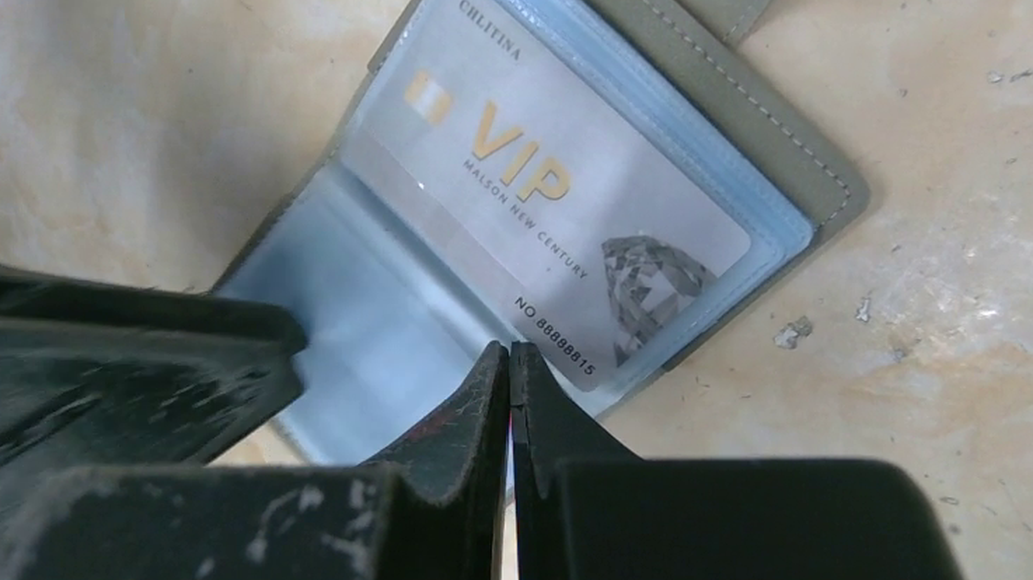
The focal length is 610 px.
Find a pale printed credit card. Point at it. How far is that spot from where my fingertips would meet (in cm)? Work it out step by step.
Where the fingertips would meet: at (512, 352), depth: about 14.9 cm
Pale printed credit card: at (559, 212), depth: about 13.7 cm
Ahead = object depth - fingertip depth = 13.7 - 14.9 = -1.2 cm
Right of the fingertips: about 1.1 cm
Down from the fingertips: about -3.3 cm
Distance = sqrt(ahead^2 + right^2 + down^2) = sqrt((-1.2)^2 + 1.1^2 + (-3.3)^2) = 3.7 cm
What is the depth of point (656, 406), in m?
0.151
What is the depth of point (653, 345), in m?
0.137
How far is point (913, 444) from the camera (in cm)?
13.1
